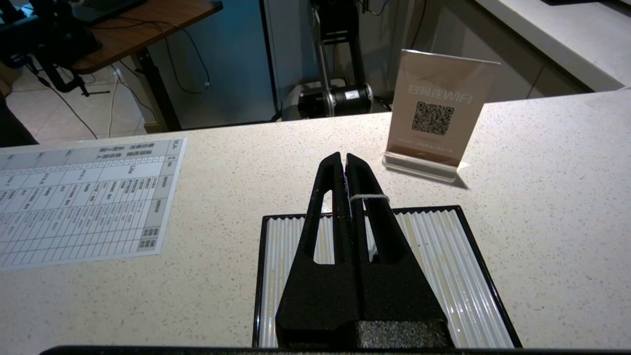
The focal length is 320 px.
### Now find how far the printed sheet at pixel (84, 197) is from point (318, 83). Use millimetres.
Around 1507 millimetres

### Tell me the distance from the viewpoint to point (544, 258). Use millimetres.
Around 352 millimetres

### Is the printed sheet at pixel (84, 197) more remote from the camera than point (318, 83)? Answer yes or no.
No

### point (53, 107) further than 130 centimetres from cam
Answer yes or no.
Yes

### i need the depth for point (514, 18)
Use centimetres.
Around 82.4 centimetres

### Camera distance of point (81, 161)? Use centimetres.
Around 47.3 centimetres

